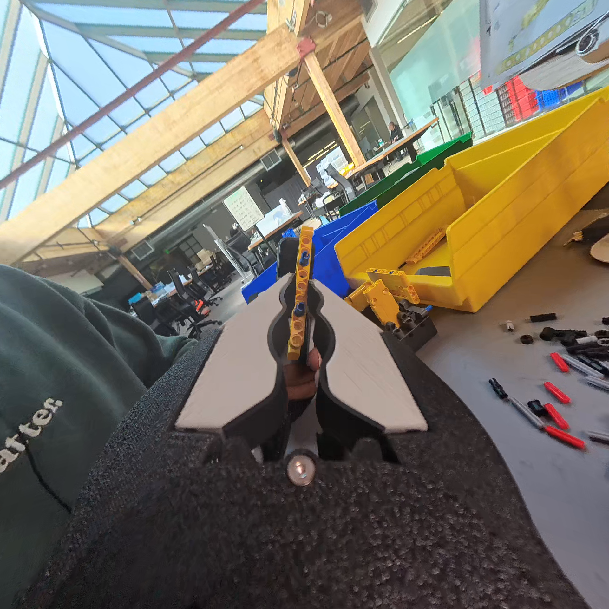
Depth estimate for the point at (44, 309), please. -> 271 mm
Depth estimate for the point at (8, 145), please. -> 4196 mm
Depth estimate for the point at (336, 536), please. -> 43 mm
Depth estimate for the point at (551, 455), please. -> 145 mm
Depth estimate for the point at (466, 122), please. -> 4410 mm
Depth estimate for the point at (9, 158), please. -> 4261 mm
